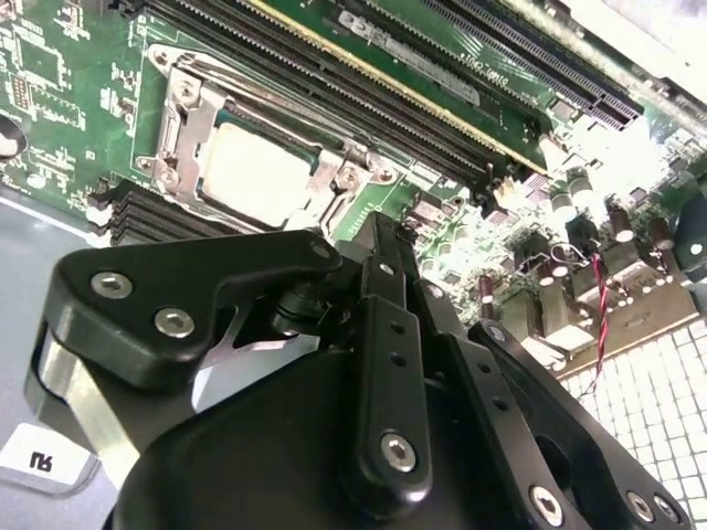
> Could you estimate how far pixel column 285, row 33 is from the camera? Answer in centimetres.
It's roughly 14.1 cm from the lens.
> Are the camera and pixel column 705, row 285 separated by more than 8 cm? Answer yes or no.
yes
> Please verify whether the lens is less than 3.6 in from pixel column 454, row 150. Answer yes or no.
no
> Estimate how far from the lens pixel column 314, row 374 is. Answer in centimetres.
The depth is 7.9 cm.
